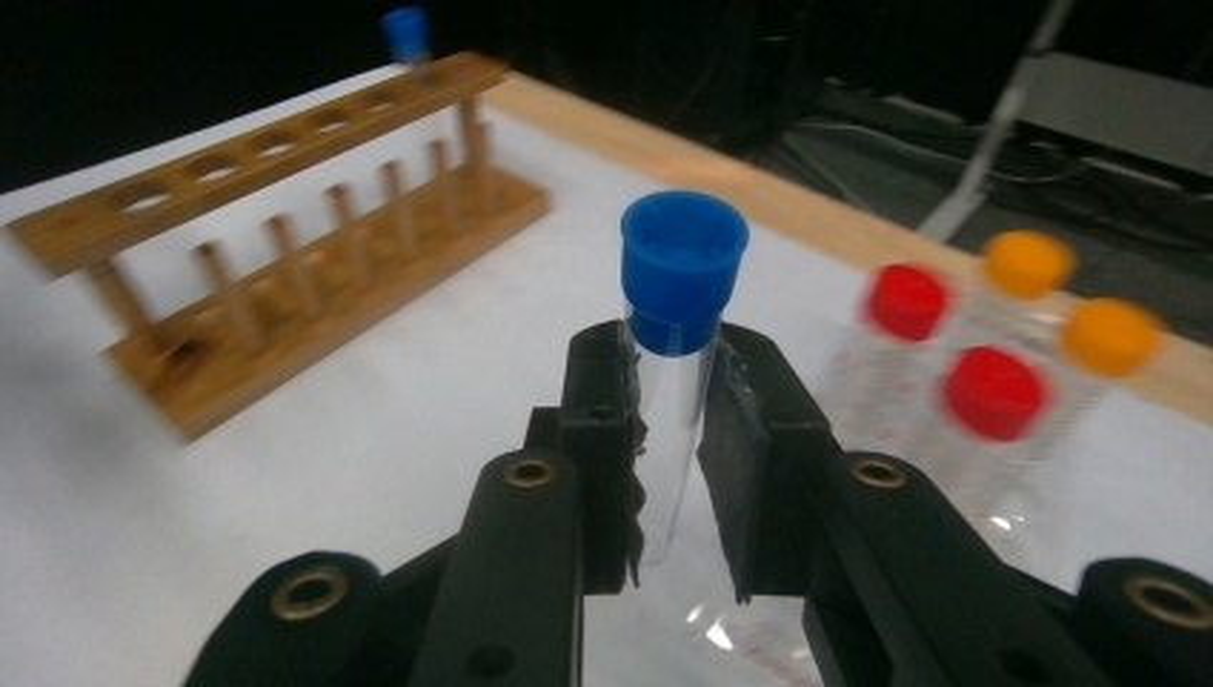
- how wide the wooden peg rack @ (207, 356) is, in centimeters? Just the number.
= 10.6
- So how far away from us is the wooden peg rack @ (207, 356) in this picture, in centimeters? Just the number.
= 28.6
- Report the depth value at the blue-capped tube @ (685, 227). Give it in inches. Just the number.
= 2.7
